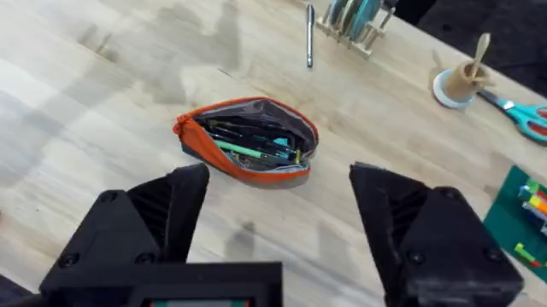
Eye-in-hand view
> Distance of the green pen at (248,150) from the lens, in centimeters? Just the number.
50.9
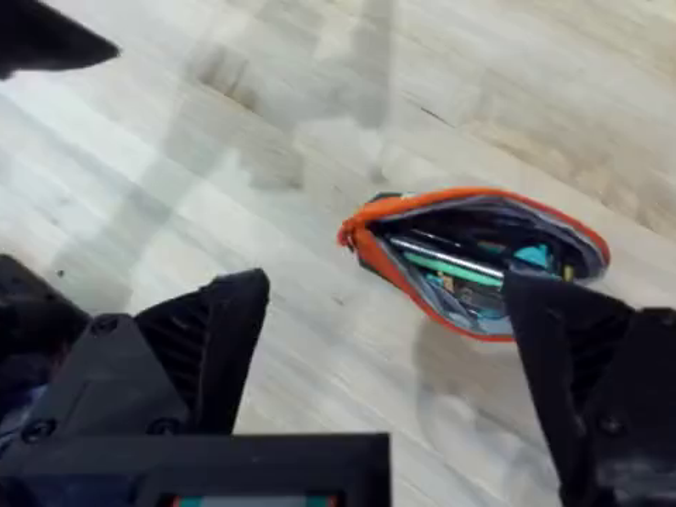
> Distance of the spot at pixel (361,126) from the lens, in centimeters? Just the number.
53.3
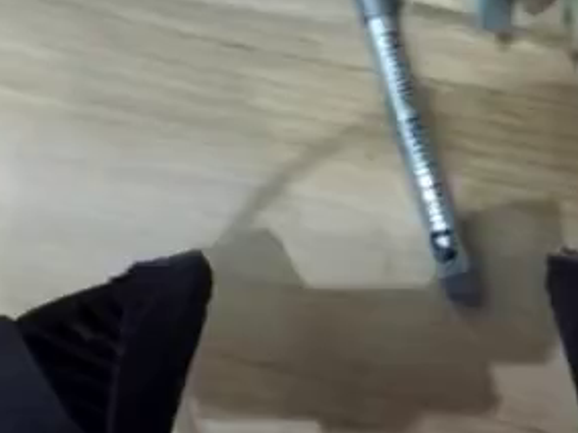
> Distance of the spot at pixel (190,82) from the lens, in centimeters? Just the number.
26.7
